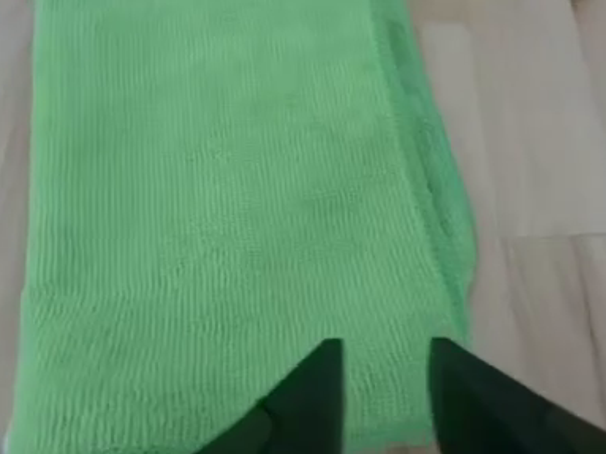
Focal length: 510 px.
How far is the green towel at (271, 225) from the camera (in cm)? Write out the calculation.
Actual span ≈ 16.1 cm
Endpoints: (30, 225), (472, 225)
Span in pixels = 472 - 30 = 442 px
Depth = focal length × actual span / span in pixels = 510 × 16.1 / 442 = 18.6 cm
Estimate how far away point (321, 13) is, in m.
0.22
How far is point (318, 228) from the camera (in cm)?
18.4
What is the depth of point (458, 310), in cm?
17.4
